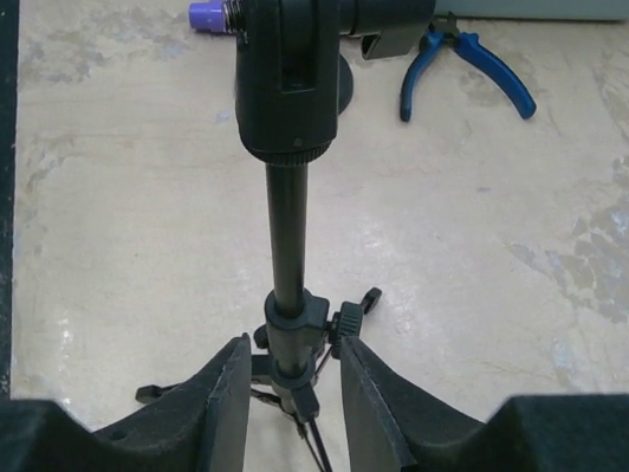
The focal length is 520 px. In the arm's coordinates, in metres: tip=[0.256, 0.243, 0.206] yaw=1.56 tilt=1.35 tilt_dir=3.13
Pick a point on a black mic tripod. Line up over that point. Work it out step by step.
Black mic tripod: pixel (306, 4)
Where the gripper would land: (293, 471)
Error right in the image ≈ 0.002 m
Error up in the image ≈ 0.021 m
Image right, in the arm's axes = (cos(yaw), sin(yaw)) = (cos(1.56), sin(1.56)) = (0.011, 1.000)
Image up, in the arm's axes = (-sin(yaw), cos(yaw)) = (-1.000, 0.011)
Move = error right * image right + error up * image up = 0.002 * (0.011, 1.000) + 0.021 * (-1.000, 0.011) = (-0.021, 0.002) m
New position = tip + move = (0.256, 0.243) + (-0.021, 0.002) = (0.235, 0.245) m
Length of the move = sqrt((-0.021)^2 + 0.002^2) = 0.021 m
Already lined up (within 0.02 m)? 0.021 >= 0.02, so no
